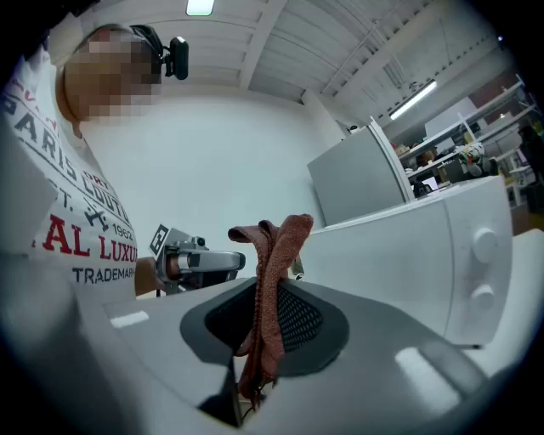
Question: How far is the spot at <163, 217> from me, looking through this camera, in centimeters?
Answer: 60.8 centimeters

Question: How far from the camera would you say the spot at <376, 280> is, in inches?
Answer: 7.4 inches

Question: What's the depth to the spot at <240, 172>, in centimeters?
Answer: 86.5 centimeters

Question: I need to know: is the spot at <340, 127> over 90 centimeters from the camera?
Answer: yes

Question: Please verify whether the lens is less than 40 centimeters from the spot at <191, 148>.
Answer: no

